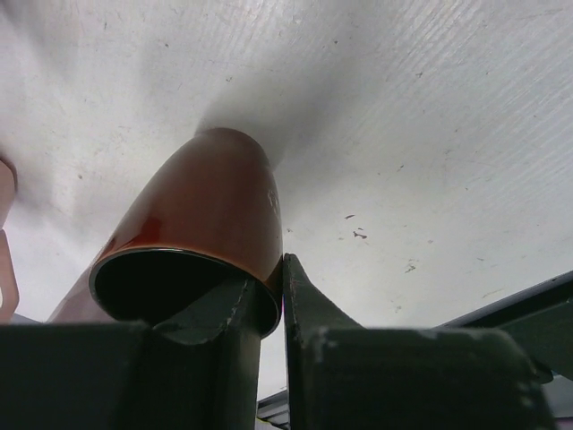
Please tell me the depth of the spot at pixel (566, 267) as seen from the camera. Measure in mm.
195 millimeters
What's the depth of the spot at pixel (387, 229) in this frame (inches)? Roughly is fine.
8 inches
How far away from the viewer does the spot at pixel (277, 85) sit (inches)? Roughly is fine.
6 inches
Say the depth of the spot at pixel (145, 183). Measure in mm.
209 millimeters
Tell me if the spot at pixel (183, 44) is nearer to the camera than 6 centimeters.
No
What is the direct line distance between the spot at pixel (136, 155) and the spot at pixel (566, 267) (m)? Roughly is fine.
0.25 meters
